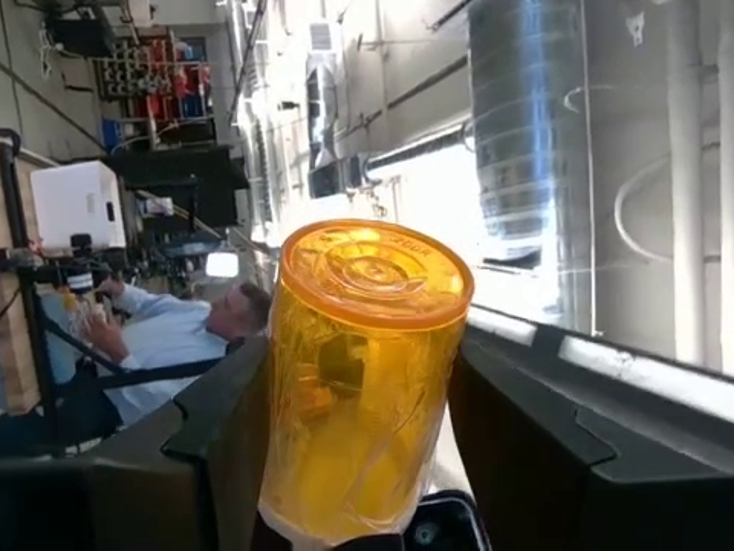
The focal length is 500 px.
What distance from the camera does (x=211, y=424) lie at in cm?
6.5

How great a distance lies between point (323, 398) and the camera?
0.315 feet

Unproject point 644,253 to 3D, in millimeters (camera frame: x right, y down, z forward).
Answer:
(1085, -87, 2047)

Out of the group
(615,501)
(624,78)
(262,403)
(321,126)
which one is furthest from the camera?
(321,126)

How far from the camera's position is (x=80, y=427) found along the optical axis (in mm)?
1545

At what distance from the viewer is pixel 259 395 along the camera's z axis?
8.6cm

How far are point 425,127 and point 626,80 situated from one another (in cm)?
168.0

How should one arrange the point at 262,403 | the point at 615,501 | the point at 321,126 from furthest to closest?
the point at 321,126
the point at 262,403
the point at 615,501

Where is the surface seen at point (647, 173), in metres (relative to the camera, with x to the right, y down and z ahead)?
(1.070, -0.390, 1.997)

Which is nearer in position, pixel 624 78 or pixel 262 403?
pixel 262 403

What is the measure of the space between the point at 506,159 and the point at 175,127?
14.955 ft

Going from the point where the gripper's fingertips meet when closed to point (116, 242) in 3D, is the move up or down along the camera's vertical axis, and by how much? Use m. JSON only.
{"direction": "up", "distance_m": 0.132}

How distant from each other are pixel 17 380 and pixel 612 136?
2280 mm

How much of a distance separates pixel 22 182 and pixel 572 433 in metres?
1.763

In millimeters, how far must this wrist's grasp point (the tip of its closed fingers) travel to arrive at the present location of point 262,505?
40

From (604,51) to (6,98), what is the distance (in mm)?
3967

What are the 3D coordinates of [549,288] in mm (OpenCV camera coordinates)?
(801, 58, 2270)

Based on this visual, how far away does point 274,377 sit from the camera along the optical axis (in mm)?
100

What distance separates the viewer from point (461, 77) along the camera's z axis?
315.3cm

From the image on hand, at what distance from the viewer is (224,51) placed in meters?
5.614

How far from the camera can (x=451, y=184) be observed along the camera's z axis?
323.6 cm

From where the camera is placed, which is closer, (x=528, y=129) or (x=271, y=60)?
(x=528, y=129)

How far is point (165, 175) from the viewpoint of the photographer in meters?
3.333

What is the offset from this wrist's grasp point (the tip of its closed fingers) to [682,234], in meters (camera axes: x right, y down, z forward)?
(1.096, -0.161, 1.716)

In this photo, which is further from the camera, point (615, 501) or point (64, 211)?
point (64, 211)

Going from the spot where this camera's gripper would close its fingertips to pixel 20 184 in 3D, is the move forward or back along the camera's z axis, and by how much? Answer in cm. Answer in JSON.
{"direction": "forward", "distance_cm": 129.8}

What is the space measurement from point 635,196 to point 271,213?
167.21 inches
